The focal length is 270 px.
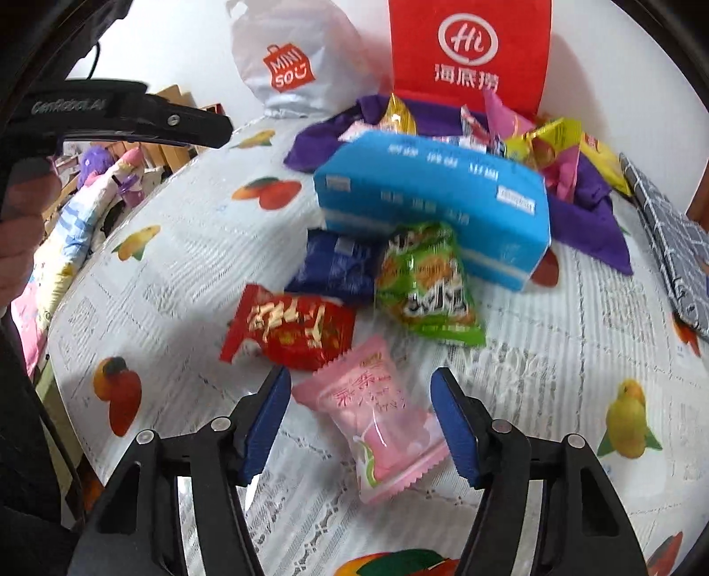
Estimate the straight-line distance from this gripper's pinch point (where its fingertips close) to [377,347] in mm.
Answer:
16

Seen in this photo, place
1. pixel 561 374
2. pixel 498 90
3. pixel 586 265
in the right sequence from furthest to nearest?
pixel 498 90, pixel 586 265, pixel 561 374

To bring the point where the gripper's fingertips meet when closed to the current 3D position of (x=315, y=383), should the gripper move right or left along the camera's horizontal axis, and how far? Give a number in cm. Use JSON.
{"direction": "left", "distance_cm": 2.2}

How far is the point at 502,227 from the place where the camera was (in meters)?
0.133

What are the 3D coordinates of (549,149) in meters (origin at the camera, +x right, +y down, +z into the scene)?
(0.152, -0.123, 0.155)

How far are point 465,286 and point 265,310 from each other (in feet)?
0.357

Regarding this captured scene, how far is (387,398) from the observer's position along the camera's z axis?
0.113m

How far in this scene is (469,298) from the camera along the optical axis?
0.146 metres

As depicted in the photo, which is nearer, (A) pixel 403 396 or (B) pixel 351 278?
(A) pixel 403 396

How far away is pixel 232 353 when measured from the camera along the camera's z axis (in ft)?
0.420

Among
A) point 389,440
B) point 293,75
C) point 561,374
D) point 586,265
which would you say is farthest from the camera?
point 293,75

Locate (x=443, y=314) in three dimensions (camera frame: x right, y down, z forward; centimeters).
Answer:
(4.3, 0.7, 13.5)

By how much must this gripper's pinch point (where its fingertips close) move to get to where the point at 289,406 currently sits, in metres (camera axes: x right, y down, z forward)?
(-0.039, 0.019, 0.005)

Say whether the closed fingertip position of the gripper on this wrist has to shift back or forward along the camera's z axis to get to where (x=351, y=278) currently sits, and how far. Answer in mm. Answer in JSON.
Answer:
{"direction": "forward", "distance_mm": 32}

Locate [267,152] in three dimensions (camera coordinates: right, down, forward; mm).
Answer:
(-127, -206, 320)

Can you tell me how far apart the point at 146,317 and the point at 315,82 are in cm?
40.9

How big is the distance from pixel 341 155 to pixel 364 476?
0.627 ft

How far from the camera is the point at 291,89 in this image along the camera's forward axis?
35.0 cm

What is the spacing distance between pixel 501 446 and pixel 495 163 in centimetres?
17.7

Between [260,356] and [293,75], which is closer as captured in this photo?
[260,356]

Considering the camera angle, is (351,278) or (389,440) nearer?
(389,440)

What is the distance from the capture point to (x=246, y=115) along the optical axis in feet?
1.968

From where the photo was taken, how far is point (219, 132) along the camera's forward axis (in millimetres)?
107

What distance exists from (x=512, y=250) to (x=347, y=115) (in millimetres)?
297

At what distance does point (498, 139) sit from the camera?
17.7 centimetres

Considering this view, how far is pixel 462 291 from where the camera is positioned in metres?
0.139

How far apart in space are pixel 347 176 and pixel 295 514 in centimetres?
19.5
